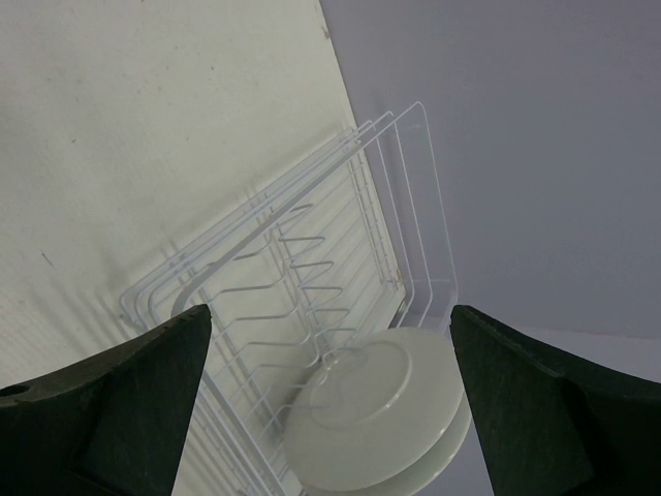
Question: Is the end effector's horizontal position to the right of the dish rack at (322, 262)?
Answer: Yep

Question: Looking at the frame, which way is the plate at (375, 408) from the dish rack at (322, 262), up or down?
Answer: Down

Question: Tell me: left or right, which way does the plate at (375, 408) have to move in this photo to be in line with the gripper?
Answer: Left

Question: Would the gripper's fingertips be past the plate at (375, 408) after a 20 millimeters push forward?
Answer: Nope

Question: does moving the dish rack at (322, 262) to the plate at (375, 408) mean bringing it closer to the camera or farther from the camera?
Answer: Closer

